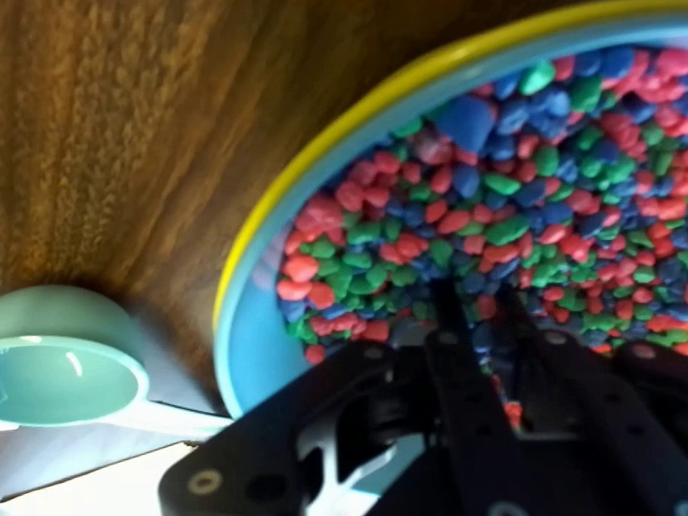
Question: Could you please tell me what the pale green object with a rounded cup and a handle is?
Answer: A measuring cup or scoop

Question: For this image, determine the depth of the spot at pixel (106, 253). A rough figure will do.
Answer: 8 inches

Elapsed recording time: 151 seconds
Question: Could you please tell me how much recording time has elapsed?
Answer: 151 seconds

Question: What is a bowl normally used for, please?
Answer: A bowl is normally used for holding food or other loose items.

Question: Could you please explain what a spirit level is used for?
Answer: A spirit level is used to check whether a surface is perfectly horizontal or vertical.

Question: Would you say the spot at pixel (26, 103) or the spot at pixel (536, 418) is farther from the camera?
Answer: the spot at pixel (26, 103)

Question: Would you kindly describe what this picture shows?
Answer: A black gripper reaches into a blue bowl with a yellow rim full of small red, green and blue pebble-like pieces, with a pale green scoop beside it and a brown wood-grain surface in view.

